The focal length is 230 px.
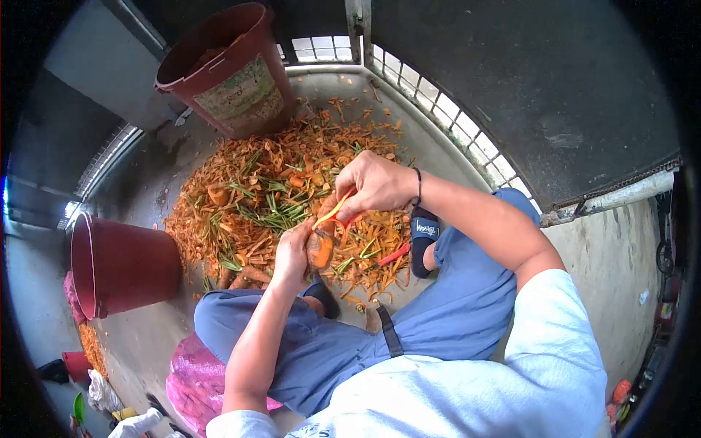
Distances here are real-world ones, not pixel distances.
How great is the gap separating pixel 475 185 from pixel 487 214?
602mm

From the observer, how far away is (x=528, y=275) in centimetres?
23.6

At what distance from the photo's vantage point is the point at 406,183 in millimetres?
284

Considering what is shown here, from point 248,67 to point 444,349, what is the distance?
853mm

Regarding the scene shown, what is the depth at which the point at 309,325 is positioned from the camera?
1.463ft

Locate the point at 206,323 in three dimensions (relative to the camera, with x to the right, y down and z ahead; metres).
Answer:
(-0.274, 0.196, 0.340)

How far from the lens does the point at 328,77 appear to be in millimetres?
929

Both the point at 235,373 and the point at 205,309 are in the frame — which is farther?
the point at 205,309

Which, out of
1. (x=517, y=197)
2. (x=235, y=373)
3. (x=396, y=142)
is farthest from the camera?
(x=396, y=142)

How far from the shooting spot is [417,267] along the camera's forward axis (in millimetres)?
747

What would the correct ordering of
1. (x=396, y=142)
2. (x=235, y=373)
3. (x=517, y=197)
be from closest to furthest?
1. (x=235, y=373)
2. (x=517, y=197)
3. (x=396, y=142)

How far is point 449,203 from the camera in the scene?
0.925 ft

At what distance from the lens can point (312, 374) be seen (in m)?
0.354

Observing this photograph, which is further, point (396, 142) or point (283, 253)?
point (396, 142)

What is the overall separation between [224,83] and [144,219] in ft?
3.304

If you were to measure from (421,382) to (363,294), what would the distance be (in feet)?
1.883

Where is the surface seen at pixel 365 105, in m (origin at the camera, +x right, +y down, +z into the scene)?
(0.078, -0.521, 0.899)

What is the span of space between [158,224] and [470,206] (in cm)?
134.3

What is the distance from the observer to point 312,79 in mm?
937

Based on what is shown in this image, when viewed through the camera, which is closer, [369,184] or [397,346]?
[369,184]

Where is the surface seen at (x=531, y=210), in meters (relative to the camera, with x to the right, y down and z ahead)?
(0.343, -0.023, 0.313)

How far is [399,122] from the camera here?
87.2cm

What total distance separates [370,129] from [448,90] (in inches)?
14.64
